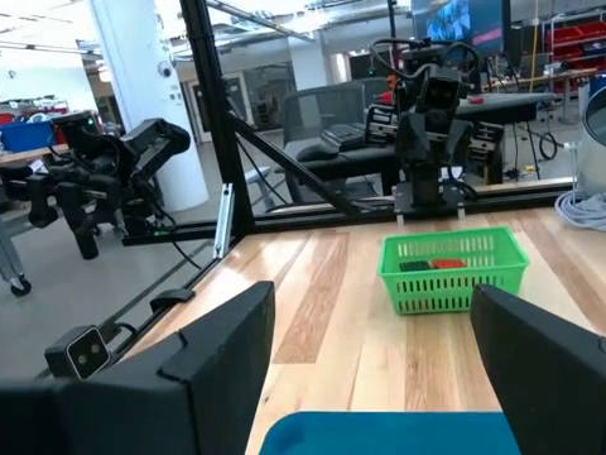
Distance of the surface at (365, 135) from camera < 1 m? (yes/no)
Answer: Yes
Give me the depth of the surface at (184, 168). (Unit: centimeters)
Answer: 335.7 cm
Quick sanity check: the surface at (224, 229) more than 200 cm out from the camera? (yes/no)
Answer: No
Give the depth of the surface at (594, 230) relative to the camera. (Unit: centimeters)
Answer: 55.0 cm
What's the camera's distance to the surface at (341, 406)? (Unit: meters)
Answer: 0.337 m
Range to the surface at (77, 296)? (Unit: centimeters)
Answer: 292.8 cm
